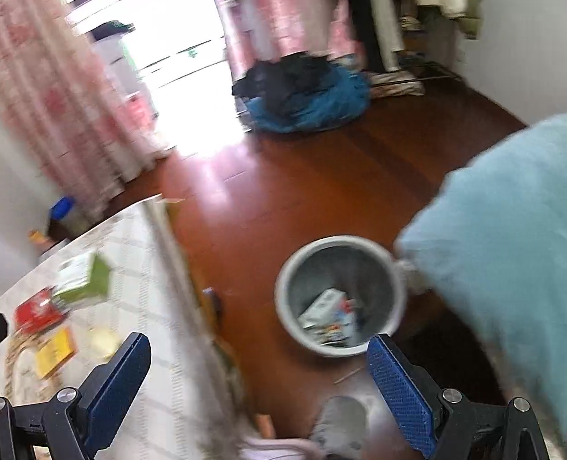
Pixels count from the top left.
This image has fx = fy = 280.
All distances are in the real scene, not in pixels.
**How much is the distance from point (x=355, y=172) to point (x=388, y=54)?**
21.6 in

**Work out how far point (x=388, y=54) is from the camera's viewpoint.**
37.1 in

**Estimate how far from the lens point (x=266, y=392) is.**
24.3 in

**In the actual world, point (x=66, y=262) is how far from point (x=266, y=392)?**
21.5 in

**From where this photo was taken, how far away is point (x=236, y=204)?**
40.2 in

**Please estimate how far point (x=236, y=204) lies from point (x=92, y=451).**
39.2 in

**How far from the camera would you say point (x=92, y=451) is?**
1.8 in

